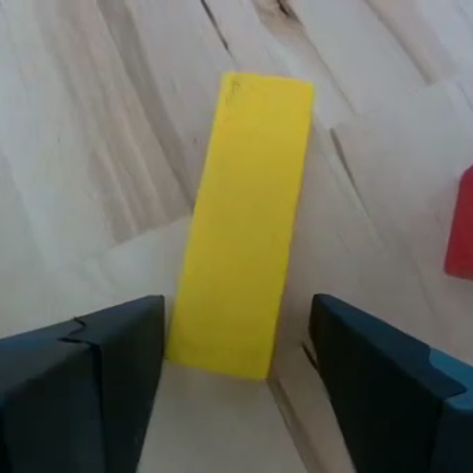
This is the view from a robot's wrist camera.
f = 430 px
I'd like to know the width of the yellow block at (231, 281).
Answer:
~0.9in
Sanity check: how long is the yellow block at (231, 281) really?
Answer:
~2.8in
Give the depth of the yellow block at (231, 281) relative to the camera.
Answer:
~3.7in
